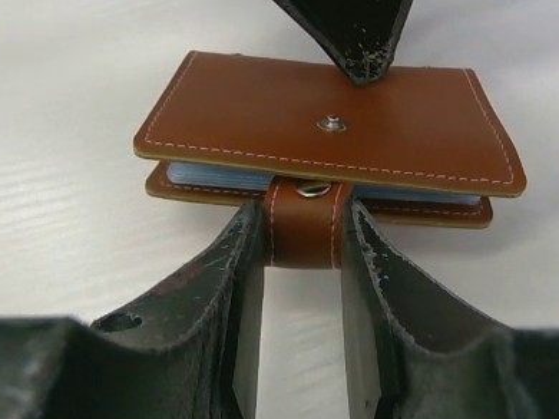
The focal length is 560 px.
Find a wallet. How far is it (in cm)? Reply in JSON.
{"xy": [284, 134], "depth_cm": 16.1}
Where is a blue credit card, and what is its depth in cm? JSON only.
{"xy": [182, 174], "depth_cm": 16.7}
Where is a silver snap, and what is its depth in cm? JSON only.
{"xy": [331, 124], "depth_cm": 16.7}
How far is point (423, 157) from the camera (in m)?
0.155
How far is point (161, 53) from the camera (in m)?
0.226
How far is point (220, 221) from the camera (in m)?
0.194
